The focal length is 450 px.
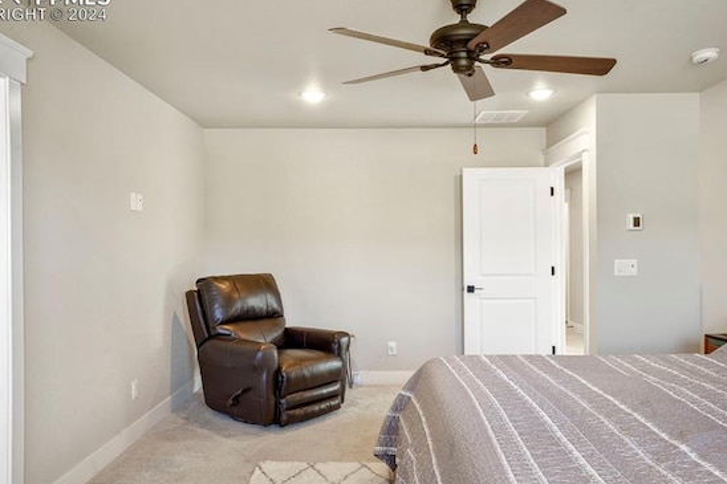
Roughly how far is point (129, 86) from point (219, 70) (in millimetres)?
632

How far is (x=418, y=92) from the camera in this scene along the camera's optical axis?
10.6ft

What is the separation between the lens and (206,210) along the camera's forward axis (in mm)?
4242

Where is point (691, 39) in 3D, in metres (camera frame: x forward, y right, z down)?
(2.42, 1.75, -1.08)

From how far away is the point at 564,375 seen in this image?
1.81m

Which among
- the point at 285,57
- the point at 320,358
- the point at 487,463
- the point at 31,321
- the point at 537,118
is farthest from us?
the point at 537,118

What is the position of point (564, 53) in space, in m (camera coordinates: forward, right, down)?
(2.58, 1.14, -1.07)

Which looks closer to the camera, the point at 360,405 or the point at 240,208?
the point at 360,405

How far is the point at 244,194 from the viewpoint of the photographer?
167 inches

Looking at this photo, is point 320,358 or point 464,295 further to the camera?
point 464,295

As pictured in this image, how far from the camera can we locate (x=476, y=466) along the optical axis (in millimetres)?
1085

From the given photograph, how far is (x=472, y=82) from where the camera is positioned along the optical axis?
215 cm

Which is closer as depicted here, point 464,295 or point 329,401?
point 329,401

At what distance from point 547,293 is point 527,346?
50 centimetres

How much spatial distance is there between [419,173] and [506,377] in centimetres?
271

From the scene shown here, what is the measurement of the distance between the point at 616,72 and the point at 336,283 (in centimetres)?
271

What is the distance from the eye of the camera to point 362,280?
4197 millimetres

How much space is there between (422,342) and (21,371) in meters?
3.03

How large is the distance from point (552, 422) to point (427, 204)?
303 cm

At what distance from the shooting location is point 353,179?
4215 mm

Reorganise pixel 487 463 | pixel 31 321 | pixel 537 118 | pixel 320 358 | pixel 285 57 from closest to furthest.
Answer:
1. pixel 487 463
2. pixel 31 321
3. pixel 285 57
4. pixel 320 358
5. pixel 537 118

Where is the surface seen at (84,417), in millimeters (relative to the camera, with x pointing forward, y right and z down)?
(2378, -1480, 931)

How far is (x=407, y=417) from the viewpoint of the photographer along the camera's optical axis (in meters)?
1.91
